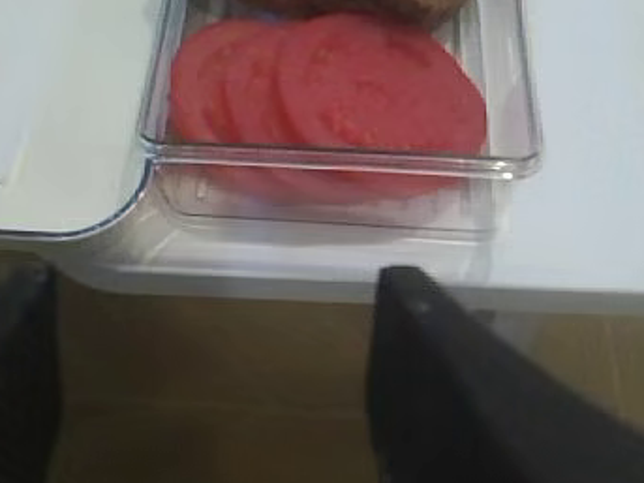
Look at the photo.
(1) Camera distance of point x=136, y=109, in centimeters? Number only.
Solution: 37
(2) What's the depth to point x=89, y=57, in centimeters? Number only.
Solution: 38
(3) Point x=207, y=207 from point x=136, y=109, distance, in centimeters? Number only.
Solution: 6
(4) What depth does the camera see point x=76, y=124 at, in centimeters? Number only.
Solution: 36
